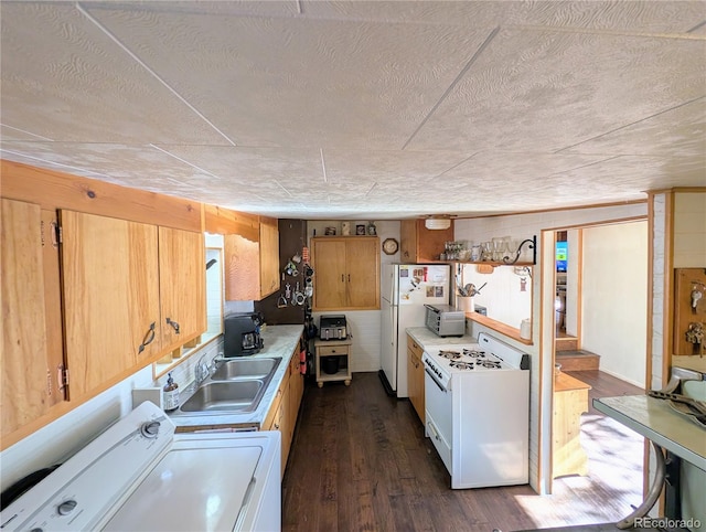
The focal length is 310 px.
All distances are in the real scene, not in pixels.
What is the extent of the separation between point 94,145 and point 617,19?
1.08 meters

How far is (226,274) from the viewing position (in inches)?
116

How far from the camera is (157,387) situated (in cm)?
177

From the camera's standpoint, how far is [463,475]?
8.20 ft

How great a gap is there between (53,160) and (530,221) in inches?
117

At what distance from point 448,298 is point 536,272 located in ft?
5.09

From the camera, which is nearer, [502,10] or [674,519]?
[502,10]

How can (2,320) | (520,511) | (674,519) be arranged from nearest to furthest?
(2,320), (674,519), (520,511)

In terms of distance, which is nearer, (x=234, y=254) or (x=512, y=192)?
(x=512, y=192)

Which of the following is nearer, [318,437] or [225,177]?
[225,177]

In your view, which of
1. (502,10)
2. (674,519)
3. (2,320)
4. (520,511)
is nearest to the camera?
(502,10)

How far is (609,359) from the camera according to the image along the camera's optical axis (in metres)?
4.70

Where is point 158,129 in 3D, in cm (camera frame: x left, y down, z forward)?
(45, -32, 72)

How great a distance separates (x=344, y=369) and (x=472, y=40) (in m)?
4.51

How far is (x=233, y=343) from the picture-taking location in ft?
9.20

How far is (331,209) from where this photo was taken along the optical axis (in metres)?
2.72

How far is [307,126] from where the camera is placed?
0.71m

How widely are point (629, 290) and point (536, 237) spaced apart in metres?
3.03

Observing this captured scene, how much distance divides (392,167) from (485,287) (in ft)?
12.9

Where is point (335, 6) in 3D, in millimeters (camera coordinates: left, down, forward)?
(20, -299, 354)

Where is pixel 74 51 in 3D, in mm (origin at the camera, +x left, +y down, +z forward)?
(386, -297, 425)

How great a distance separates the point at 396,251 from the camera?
15.5ft

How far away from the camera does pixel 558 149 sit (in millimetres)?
892
